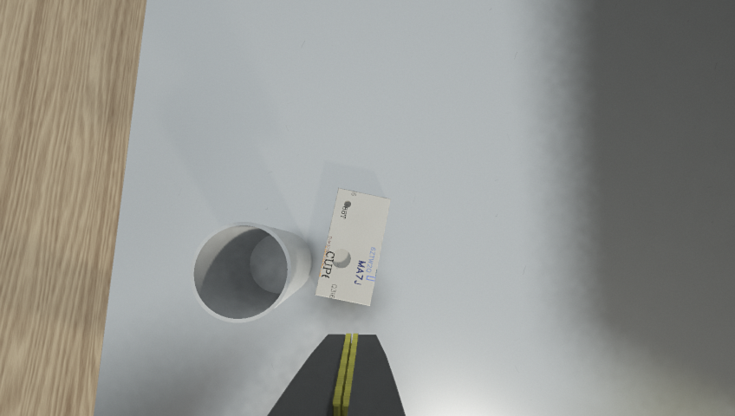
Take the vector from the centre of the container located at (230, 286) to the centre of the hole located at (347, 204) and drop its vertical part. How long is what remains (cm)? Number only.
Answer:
6
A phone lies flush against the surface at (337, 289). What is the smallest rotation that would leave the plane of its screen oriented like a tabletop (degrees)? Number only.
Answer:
0
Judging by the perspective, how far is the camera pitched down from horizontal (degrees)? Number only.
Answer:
82
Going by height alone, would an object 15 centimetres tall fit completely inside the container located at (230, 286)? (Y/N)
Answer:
N
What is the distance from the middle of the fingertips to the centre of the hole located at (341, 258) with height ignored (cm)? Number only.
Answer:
3
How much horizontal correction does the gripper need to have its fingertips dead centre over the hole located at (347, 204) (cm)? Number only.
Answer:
7
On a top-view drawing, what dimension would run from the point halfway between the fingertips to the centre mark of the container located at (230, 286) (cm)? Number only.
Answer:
6
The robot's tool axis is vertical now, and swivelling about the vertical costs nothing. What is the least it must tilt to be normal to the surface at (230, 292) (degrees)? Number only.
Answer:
90
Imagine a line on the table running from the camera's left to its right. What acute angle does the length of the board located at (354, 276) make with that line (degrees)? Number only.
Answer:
78
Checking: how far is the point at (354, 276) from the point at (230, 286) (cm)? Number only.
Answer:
8
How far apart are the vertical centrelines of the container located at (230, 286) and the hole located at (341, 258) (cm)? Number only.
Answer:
4
